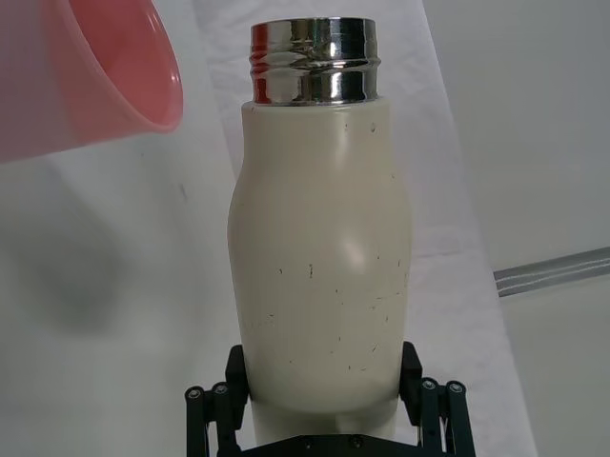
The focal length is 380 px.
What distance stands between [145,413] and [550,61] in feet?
2.68

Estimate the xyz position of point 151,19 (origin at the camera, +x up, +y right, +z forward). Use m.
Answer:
(0.086, -0.063, 0.148)

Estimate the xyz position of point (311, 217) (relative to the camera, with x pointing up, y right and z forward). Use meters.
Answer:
(0.005, 0.001, 0.109)

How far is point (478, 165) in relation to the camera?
0.71m

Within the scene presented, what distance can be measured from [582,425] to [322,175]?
895mm

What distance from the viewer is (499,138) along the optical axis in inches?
27.50

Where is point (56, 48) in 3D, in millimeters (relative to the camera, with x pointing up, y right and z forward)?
(49, -66, 98)

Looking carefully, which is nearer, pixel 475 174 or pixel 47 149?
pixel 47 149

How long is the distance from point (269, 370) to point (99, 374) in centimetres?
10.7

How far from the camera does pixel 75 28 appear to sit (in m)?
0.10

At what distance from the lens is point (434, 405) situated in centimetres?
14.0

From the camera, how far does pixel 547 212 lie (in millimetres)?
700

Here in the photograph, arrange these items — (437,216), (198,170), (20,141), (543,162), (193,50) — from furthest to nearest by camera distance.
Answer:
(543,162)
(437,216)
(193,50)
(198,170)
(20,141)

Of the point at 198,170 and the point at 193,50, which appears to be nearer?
the point at 198,170

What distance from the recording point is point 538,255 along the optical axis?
70.9 cm

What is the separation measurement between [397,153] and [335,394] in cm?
44.2

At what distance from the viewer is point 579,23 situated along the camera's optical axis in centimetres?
65.9

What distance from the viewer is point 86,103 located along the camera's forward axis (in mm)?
110

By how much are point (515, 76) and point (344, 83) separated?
729 mm

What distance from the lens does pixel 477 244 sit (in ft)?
1.70

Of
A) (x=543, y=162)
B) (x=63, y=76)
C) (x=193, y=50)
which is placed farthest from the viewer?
(x=543, y=162)

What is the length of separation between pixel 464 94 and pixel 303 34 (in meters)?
0.70

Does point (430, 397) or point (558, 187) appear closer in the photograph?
point (430, 397)
